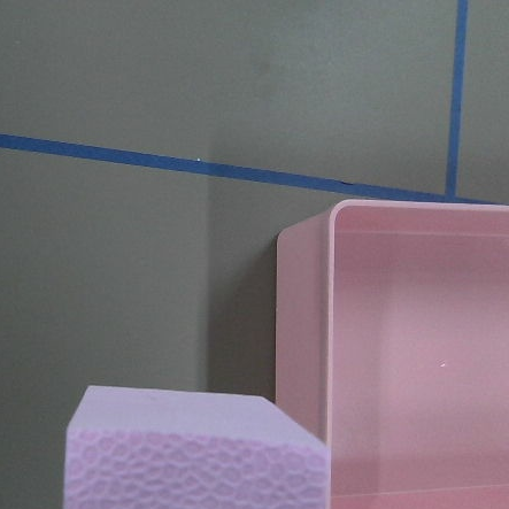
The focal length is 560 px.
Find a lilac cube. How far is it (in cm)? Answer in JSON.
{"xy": [172, 470], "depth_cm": 11.5}
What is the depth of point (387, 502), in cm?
45.8
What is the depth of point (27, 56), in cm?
42.2
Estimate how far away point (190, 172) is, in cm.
44.3
